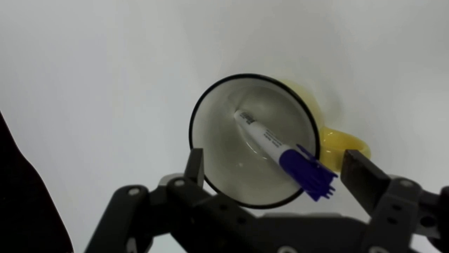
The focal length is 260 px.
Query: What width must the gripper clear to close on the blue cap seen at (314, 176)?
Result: 0.7 inches
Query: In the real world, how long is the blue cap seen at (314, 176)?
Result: 1.5 inches
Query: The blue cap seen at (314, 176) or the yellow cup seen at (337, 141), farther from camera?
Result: The yellow cup
